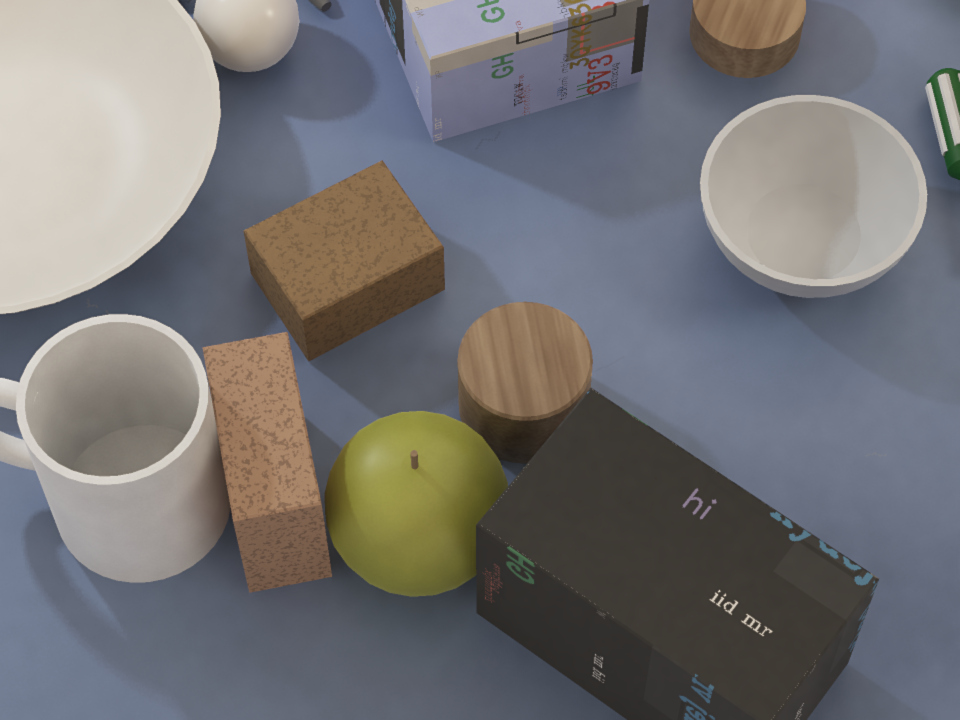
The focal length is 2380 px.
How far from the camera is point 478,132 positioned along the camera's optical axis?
965mm

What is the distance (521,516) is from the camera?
797mm

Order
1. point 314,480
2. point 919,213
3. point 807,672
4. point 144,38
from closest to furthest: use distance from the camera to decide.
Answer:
point 807,672
point 314,480
point 919,213
point 144,38

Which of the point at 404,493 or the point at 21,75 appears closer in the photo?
the point at 404,493

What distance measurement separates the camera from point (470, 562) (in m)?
0.835

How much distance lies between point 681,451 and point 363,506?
0.112 m

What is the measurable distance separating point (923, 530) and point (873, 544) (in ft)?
0.065

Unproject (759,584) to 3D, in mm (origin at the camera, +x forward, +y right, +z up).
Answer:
(785, 92, -74)

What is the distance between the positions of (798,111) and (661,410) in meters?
0.133

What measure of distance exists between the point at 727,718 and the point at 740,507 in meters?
0.071

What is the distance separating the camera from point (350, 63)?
3.220ft

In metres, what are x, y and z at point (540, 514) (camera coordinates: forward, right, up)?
(0.797, 0.020, -0.052)

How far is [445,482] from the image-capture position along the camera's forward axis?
0.824 metres

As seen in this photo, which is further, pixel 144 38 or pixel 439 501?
pixel 144 38

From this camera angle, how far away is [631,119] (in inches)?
38.11

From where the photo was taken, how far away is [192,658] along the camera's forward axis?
857 millimetres

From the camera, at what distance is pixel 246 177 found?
0.955 m
